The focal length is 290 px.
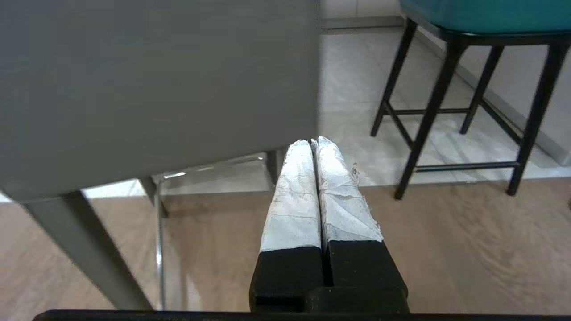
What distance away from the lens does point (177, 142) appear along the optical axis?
347mm

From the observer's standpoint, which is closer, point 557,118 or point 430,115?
point 430,115

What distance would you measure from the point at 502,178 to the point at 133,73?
4.144 feet

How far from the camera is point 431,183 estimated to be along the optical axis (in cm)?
107.6

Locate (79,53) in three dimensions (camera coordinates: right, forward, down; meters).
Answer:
(-0.184, 0.258, -0.099)

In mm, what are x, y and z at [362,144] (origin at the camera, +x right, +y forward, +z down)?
(335, 1269, -85)

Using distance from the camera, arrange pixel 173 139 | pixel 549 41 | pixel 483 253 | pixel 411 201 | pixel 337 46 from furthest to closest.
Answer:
pixel 337 46 → pixel 411 201 → pixel 483 253 → pixel 549 41 → pixel 173 139

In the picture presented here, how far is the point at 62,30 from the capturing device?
24.4cm

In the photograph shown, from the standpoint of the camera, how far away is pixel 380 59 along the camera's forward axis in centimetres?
194.9

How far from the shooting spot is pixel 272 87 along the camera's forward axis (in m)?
0.333

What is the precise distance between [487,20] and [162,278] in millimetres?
959

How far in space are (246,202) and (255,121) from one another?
0.723m

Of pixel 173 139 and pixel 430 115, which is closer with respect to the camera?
pixel 173 139

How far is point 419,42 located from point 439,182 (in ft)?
4.885

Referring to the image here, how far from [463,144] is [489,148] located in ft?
0.320

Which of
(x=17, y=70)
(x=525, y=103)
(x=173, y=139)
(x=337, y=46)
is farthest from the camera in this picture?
(x=337, y=46)

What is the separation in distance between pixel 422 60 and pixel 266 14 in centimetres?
193.9

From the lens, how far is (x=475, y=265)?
2.718 feet

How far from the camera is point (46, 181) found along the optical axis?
1.091 feet

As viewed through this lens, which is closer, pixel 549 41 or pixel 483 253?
pixel 549 41

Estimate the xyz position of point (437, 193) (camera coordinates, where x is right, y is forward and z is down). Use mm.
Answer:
(546, 1041, 107)

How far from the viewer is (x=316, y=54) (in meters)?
0.322

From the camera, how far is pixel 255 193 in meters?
1.075
